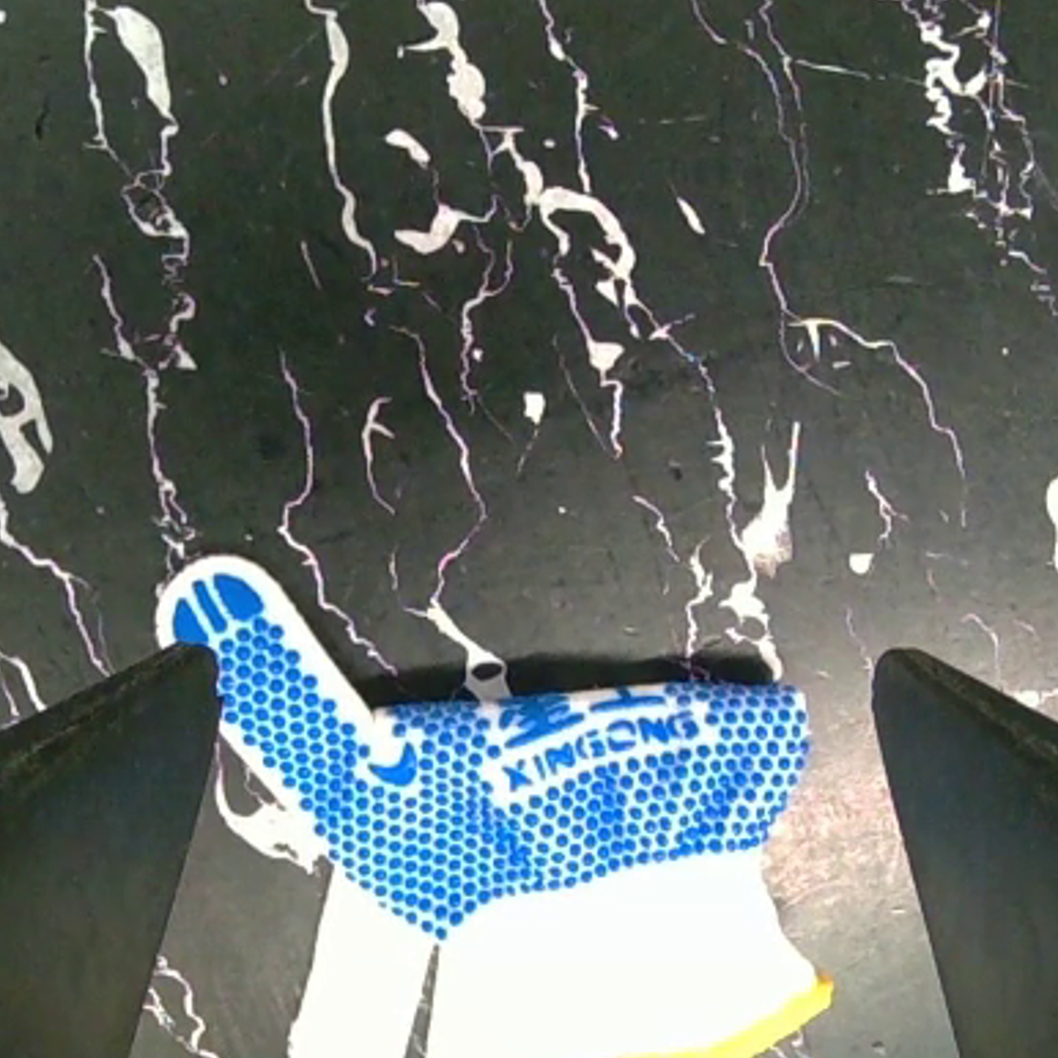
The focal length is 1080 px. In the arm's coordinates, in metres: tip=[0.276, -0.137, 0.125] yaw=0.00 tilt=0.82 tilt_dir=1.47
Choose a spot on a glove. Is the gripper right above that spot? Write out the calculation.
Glove: at (555, 840)
Going straight down, the gripper lands at: (502, 585)
Gap right in the image ~ 0.011 m
Gap up in the image ~ -0.057 m
Image right, in the arm's axes = (cos(yaw), sin(yaw)) = (cos(0.00), sin(0.00)) = (1.000, 0.000)
Image up, in the arm's axes = (-sin(yaw), cos(yaw)) = (0.000, 1.000)
Move = gap right * image right + gap up * image up = 0.011 * (1.000, 0.000) + (-0.057) * (0.000, 1.000) = (0.011, -0.057) m
Target = tip + move = (0.276, -0.137) + (0.011, -0.057) = (0.287, -0.194) m
Distance to move = sqrt(0.011**2 + (-0.057)**2) = 0.058 m
Lined up (within 0.02 m)? 0.058 >= 0.02, so no
